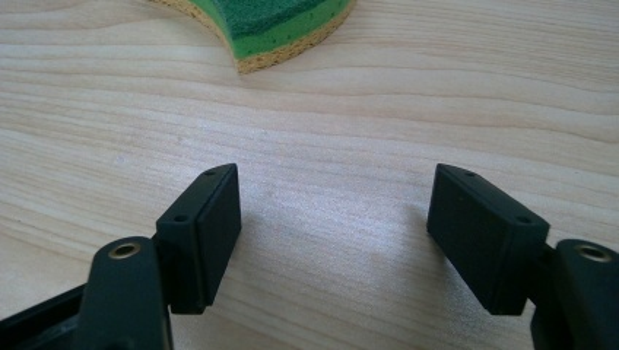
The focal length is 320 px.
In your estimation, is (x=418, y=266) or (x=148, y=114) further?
(x=148, y=114)

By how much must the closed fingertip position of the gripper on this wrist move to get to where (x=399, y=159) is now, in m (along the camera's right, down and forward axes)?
(0.026, -0.012, 0.010)

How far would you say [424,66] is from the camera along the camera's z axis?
0.480 ft

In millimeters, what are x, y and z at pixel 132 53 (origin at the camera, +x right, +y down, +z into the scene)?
(-83, -57, 149)

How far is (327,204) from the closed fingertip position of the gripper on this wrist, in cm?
0.5

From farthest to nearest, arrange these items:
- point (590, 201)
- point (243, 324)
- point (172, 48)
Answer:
point (172, 48)
point (590, 201)
point (243, 324)

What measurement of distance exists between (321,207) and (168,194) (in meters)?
0.056

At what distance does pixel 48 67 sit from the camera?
14.4cm

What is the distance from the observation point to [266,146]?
4.91 inches

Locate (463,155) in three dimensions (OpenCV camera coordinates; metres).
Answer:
(0.061, -0.008, 0.124)

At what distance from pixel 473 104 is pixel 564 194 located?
49 mm

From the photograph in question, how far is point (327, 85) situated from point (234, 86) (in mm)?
41

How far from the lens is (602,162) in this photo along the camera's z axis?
12.3cm

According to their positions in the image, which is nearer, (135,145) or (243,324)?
(243,324)

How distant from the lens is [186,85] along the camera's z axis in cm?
13.9

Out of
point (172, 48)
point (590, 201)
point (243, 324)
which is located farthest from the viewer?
point (172, 48)

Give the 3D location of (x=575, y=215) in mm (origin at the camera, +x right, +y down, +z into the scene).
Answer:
(96, 15, 113)

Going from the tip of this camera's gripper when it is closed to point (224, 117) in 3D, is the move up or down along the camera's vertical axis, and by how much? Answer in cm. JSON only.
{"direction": "up", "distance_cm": 3.0}

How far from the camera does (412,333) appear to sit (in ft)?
0.310

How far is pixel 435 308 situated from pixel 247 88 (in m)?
0.111

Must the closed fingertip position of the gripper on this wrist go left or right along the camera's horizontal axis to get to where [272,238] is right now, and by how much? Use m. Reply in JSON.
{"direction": "left", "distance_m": 0.021}

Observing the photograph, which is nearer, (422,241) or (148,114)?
(422,241)

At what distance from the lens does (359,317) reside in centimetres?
9.7

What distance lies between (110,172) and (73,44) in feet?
0.263

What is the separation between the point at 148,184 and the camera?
117mm

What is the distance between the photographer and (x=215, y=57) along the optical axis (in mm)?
147

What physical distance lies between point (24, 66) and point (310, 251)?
0.156 metres
